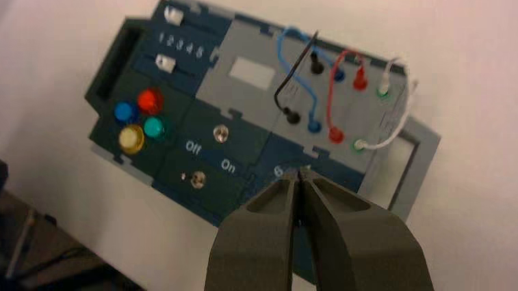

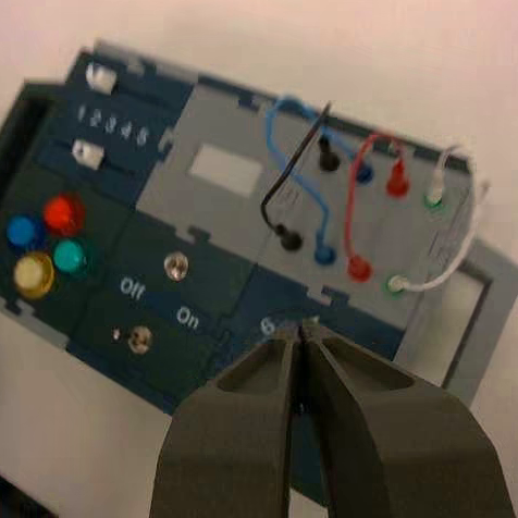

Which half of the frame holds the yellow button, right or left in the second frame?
left
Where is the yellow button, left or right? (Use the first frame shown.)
left
